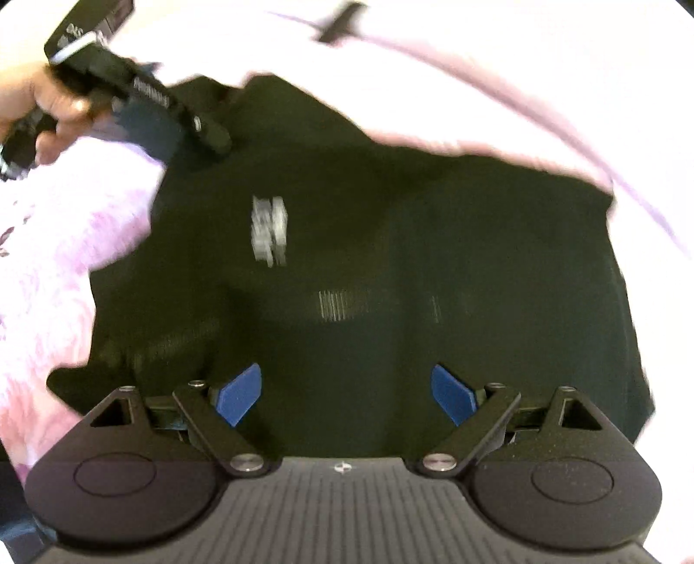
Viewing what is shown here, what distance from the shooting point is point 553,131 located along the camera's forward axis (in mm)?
446

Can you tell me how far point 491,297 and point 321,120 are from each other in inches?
11.46

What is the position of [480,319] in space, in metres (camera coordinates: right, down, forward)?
(0.122, 0.016, 0.285)

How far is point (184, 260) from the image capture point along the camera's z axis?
0.273 m

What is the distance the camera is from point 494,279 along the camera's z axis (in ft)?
0.996

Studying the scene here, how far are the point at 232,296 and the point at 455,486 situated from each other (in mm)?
252

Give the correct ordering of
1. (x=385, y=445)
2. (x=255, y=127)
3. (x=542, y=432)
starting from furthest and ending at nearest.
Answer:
1. (x=255, y=127)
2. (x=385, y=445)
3. (x=542, y=432)

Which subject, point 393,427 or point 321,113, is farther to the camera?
point 321,113

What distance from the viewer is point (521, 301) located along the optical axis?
297 millimetres

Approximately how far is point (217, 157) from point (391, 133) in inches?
8.60

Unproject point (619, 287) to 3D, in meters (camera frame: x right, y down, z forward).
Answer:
(0.362, -0.019, 0.323)

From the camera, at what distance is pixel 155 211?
0.954 ft

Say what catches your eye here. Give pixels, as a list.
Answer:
- garment (390, 242)

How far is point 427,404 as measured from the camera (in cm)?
25.2

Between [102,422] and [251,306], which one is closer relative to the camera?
[102,422]

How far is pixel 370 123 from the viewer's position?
38.2cm

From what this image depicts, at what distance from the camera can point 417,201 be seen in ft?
1.076

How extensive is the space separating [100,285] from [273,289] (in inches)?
7.24
